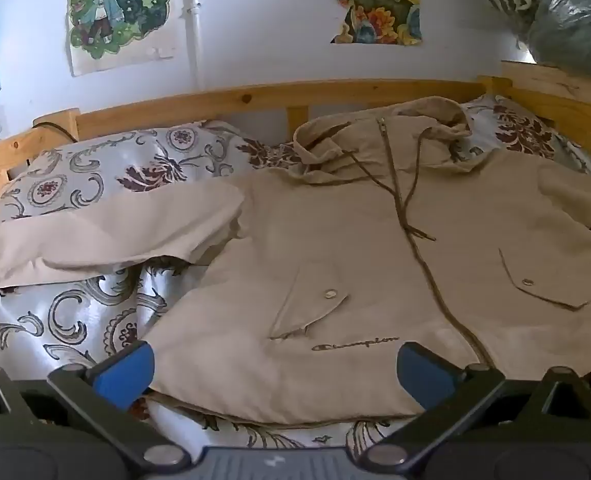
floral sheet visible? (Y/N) Y
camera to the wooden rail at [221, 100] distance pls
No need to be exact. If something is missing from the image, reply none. Approx. 76 centimetres
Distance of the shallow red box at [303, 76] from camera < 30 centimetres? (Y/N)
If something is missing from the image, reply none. none
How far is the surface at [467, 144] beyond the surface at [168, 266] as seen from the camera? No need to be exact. Approx. 20 centimetres
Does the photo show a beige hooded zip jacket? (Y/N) Y
